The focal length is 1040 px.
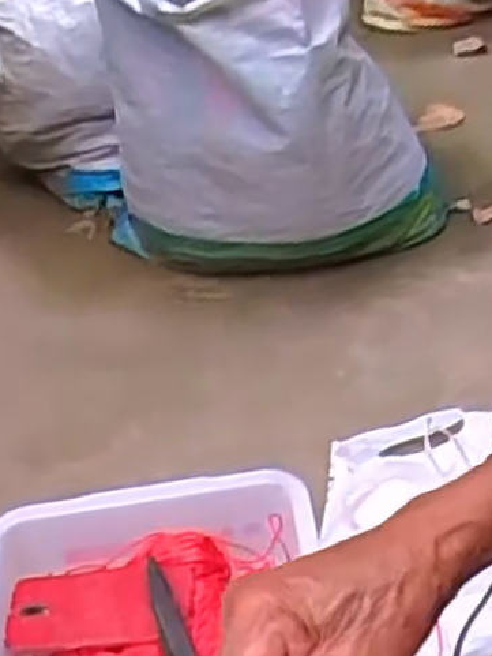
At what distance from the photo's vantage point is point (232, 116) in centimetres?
125.2

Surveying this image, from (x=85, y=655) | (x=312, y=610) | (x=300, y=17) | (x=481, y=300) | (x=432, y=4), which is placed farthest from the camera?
(x=432, y=4)

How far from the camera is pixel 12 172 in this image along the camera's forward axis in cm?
176.3

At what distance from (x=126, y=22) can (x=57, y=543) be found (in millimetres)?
625

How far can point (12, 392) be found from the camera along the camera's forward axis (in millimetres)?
1290

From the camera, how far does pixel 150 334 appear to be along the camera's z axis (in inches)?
54.10

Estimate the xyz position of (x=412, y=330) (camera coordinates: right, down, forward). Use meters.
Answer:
(0.210, 0.004, 1.319)

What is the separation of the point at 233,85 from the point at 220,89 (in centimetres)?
1.6

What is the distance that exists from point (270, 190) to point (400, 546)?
0.93 meters

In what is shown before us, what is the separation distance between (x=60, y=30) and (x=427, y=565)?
126.5 centimetres

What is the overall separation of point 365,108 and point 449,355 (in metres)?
0.32

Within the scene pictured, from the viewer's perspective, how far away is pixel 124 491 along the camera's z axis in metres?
1.00

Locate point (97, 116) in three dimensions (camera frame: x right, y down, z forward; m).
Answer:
(-0.214, -0.303, 1.604)

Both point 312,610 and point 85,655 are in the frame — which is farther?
point 85,655

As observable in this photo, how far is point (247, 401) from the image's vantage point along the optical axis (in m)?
1.29

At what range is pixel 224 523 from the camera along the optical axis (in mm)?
1009

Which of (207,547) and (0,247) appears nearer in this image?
(207,547)

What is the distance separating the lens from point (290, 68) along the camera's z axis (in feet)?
3.98

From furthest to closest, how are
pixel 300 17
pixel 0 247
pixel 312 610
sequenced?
pixel 0 247 → pixel 300 17 → pixel 312 610

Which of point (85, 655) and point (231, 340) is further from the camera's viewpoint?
point (231, 340)

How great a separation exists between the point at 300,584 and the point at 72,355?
97.6 cm

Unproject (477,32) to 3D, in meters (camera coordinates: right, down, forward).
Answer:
(0.416, -0.522, 1.928)

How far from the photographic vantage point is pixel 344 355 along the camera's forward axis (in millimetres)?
1317
